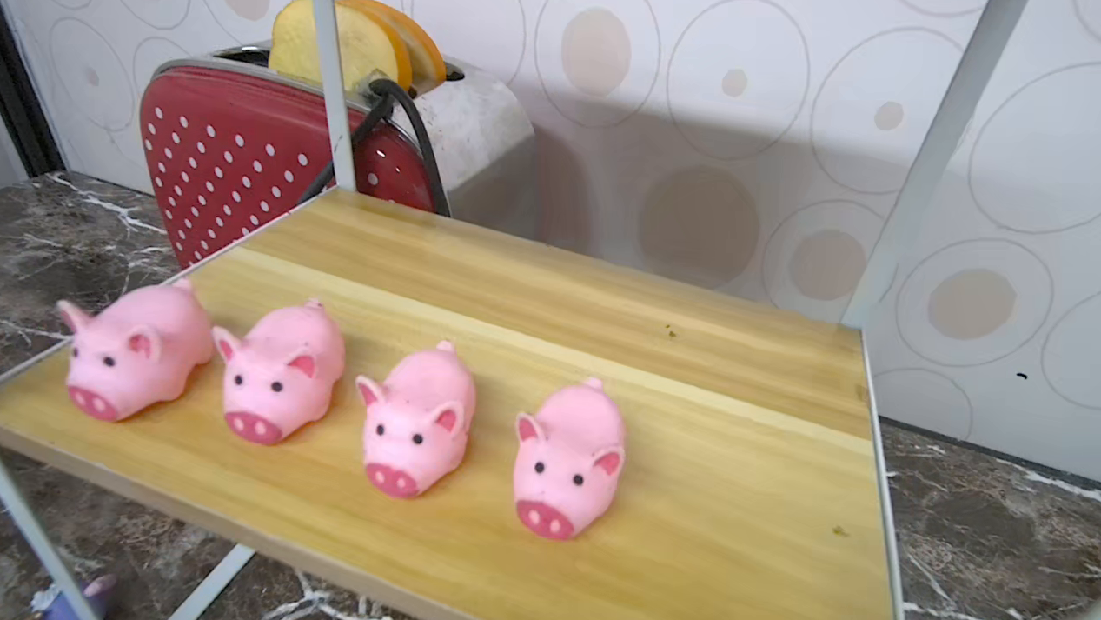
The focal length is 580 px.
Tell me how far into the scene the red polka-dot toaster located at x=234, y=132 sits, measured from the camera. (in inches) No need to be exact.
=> Roughly 14 inches.
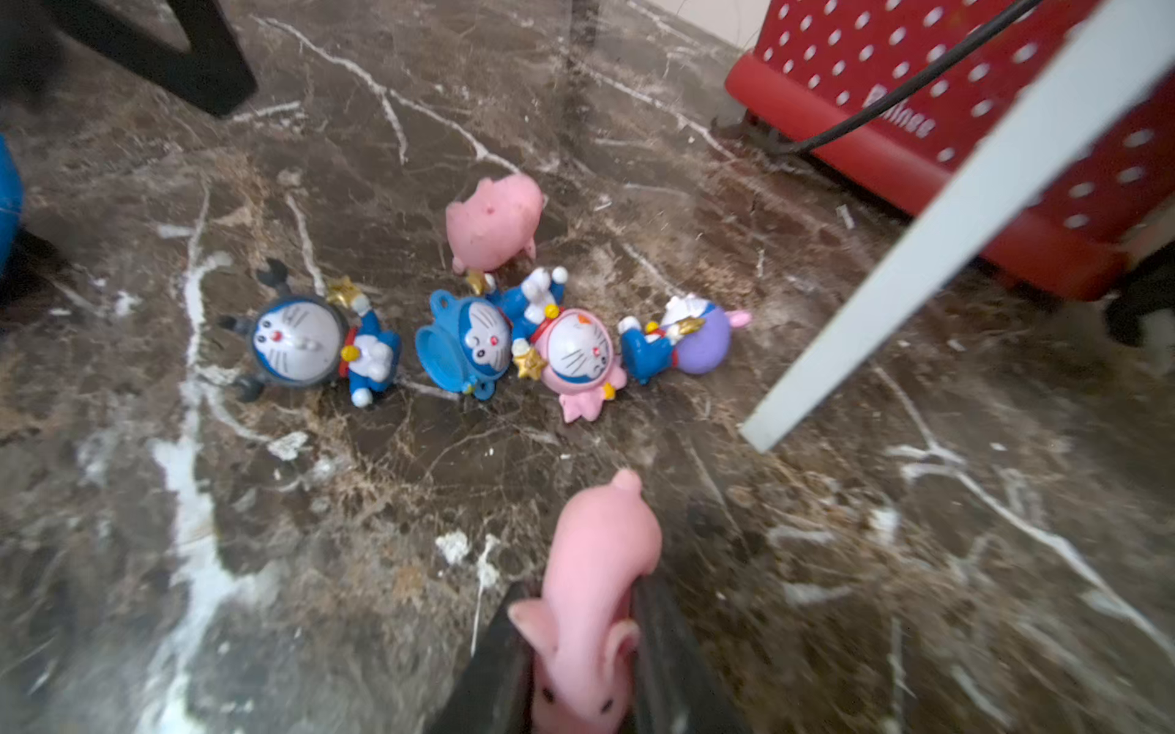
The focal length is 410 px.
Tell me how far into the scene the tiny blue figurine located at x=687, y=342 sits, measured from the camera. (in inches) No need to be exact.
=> Roughly 6 inches.
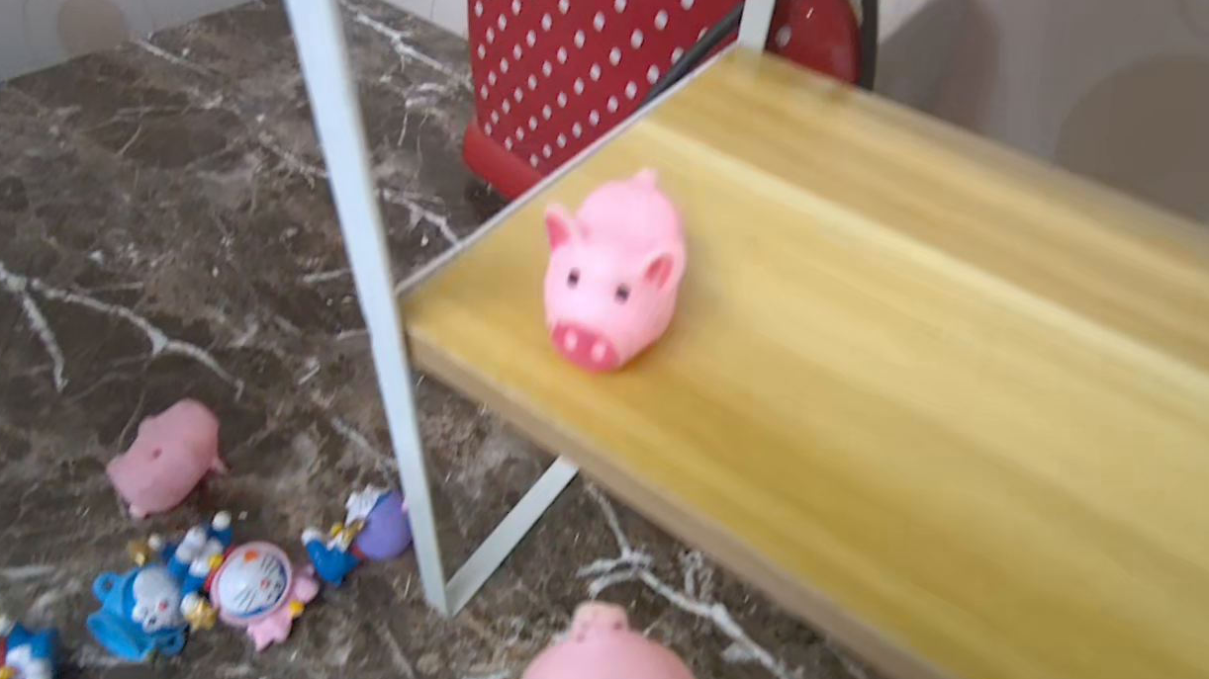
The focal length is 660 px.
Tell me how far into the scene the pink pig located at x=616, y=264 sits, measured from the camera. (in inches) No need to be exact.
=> Roughly 6 inches.
